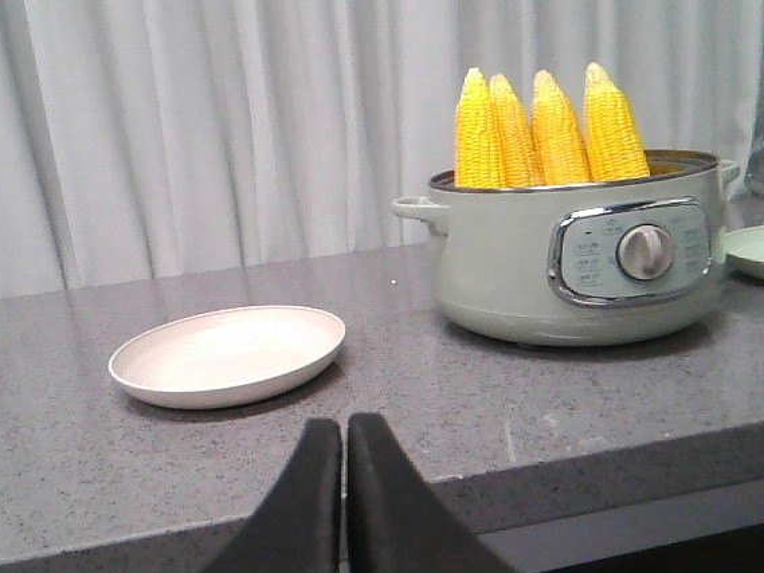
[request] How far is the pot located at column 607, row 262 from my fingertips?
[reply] approx 40.7 centimetres
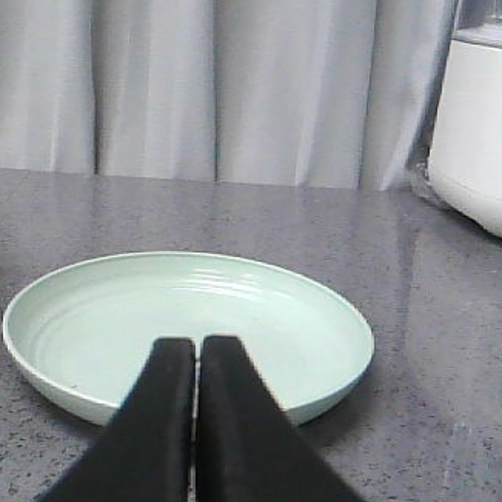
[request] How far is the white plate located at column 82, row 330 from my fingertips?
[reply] approx 32.4 centimetres
